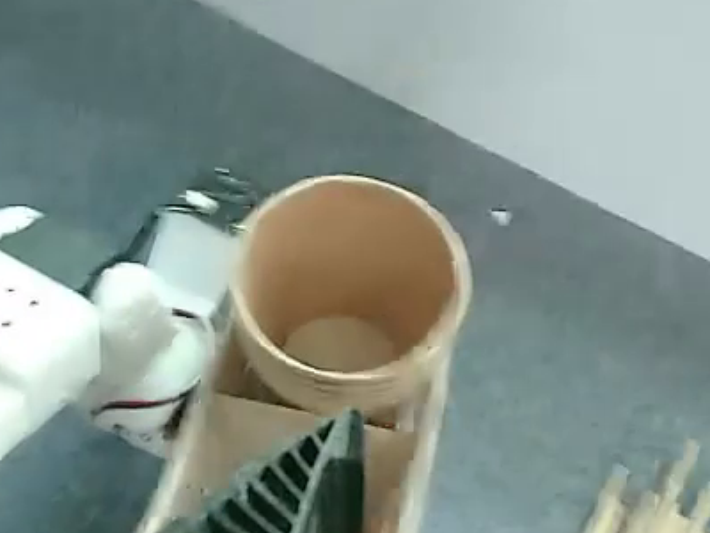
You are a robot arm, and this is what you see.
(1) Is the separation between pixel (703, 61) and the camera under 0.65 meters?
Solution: yes
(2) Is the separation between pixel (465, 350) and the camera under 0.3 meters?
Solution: no
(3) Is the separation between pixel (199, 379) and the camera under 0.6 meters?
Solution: yes
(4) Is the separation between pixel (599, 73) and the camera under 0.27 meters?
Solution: no
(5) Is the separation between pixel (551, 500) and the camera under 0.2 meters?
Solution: no
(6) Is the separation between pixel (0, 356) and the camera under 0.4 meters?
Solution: yes
